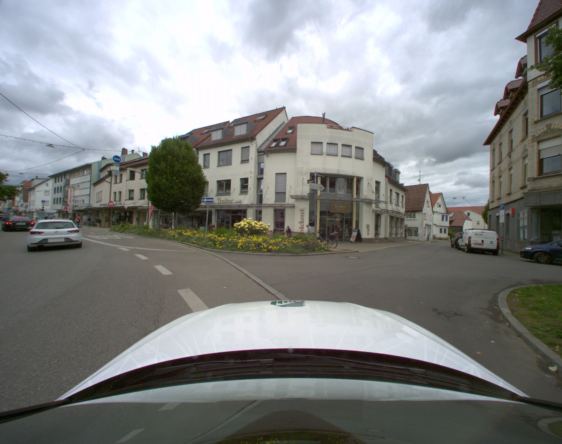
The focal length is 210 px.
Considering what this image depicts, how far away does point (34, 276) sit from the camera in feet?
17.4

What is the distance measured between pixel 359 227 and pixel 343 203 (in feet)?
10.5

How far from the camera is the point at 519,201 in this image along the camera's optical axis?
15461mm

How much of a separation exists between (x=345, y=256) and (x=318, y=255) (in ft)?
4.13

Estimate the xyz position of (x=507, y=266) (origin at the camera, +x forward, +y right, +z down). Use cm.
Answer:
(917, 970, 196)

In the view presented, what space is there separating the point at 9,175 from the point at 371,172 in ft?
203

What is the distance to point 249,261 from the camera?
24.8 feet

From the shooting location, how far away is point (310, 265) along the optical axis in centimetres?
736

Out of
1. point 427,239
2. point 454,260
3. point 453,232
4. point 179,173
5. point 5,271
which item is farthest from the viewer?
point 453,232

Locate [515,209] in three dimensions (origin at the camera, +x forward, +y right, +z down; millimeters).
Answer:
(16093, 17664, -873)

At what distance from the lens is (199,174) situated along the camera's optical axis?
720 inches

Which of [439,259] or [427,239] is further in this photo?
[427,239]

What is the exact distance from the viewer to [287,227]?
19.5m

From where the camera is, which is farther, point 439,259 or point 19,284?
point 439,259

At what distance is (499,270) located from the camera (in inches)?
313

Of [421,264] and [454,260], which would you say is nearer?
[421,264]

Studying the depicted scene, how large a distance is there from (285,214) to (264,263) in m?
12.6

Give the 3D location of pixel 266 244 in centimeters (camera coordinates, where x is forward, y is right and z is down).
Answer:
(1031, -90, 112)

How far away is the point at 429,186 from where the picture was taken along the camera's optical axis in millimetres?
36545

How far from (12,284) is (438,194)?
56.7 m

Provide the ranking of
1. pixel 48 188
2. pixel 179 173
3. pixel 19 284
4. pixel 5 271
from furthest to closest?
1. pixel 48 188
2. pixel 179 173
3. pixel 5 271
4. pixel 19 284

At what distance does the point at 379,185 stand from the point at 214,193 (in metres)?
17.9

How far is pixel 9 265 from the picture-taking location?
263 inches
